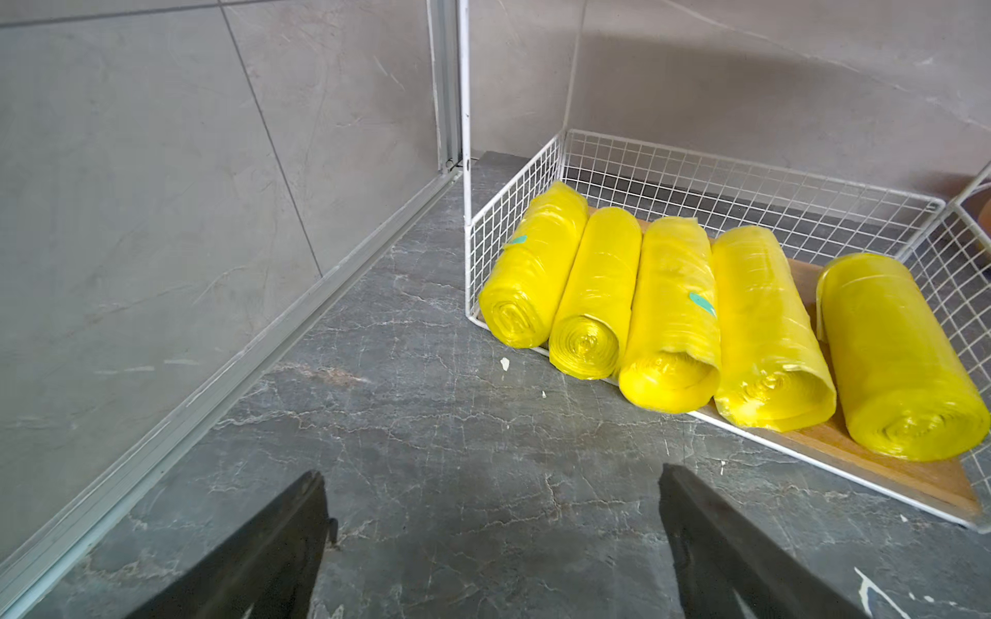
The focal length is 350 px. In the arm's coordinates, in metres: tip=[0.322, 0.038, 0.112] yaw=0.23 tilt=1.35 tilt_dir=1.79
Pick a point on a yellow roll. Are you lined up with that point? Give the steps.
Yellow roll: pixel (669, 372)
Spot straight below the gripper: (488, 589)
Offset right in the image ~ 0.103 m
Offset up in the image ~ 0.086 m
Image right, in the arm's axes = (cos(yaw), sin(yaw)) = (cos(0.23), sin(0.23)) = (0.974, 0.228)
Image up, in the arm's axes = (-sin(yaw), cos(yaw)) = (-0.228, 0.974)
Move = offset right * image right + offset up * image up = 0.103 * (0.974, 0.228) + 0.086 * (-0.228, 0.974) = (0.081, 0.107) m
Goal = tip + move = (0.322, 0.038) + (0.081, 0.107) = (0.403, 0.145) m
Distance to move = sqrt(0.081**2 + 0.107**2) = 0.134 m
Lined up (within 0.02 m)? 0.134 >= 0.02, so no
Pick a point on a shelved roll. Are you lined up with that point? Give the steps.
Shelved roll: pixel (776, 392)
Spot straight below the gripper: (488, 589)
Offset right in the image ~ 0.158 m
Offset up in the image ~ 0.073 m
Image right, in the arm's axes = (cos(yaw), sin(yaw)) = (cos(0.23), sin(0.23)) = (0.974, 0.228)
Image up, in the arm's axes = (-sin(yaw), cos(yaw)) = (-0.228, 0.974)
Move = offset right * image right + offset up * image up = 0.158 * (0.974, 0.228) + 0.073 * (-0.228, 0.974) = (0.137, 0.107) m
Goal = tip + move = (0.322, 0.038) + (0.137, 0.107) = (0.459, 0.145) m
Distance to move = sqrt(0.137**2 + 0.107**2) = 0.174 m
Lined up (within 0.02 m)? 0.174 >= 0.02, so no
